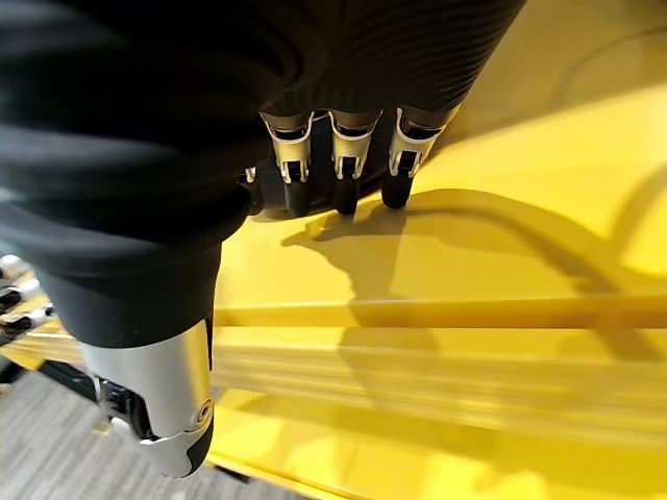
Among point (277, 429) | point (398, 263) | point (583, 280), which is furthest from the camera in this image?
point (277, 429)

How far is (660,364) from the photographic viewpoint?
0.061 meters

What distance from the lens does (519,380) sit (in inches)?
3.04

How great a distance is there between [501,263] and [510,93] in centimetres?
12.1

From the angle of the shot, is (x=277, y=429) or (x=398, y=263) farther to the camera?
(x=277, y=429)

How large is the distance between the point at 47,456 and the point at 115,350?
1.349 metres

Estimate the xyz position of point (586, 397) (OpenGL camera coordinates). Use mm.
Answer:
(60, -29, -73)

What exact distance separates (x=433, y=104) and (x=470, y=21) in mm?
24

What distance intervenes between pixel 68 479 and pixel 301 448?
0.853m

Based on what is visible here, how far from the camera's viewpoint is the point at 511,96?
0.168 meters

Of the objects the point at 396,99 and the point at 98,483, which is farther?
the point at 98,483

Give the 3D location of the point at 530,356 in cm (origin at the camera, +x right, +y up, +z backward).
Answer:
(4.7, -2.0, -7.2)

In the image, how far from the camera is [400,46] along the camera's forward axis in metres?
0.064

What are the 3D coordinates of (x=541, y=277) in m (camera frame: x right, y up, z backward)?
(0.060, -0.003, -0.089)

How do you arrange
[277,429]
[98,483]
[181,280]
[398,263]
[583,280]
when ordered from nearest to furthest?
[181,280] → [583,280] → [398,263] → [277,429] → [98,483]

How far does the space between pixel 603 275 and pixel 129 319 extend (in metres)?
0.109

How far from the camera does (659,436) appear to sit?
0.074 meters

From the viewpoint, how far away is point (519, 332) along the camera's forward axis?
7.7 centimetres

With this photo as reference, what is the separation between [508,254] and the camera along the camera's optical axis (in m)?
0.100

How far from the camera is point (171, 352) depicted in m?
0.069

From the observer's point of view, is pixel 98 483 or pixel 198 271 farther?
pixel 98 483

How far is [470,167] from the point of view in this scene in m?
0.143

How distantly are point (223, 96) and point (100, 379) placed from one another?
2.49 inches
